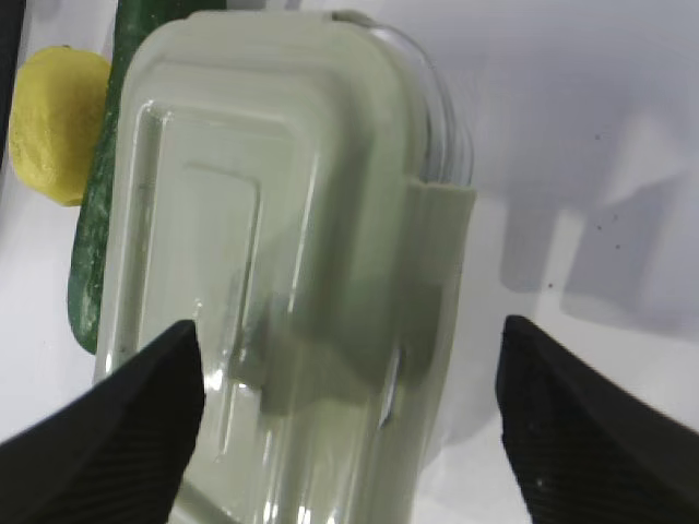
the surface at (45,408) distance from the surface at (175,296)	23.7 cm
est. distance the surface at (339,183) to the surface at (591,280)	7.0 cm
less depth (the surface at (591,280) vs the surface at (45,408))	the surface at (591,280)
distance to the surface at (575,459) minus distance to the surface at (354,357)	-2.3 cm
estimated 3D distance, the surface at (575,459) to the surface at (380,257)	4.7 cm
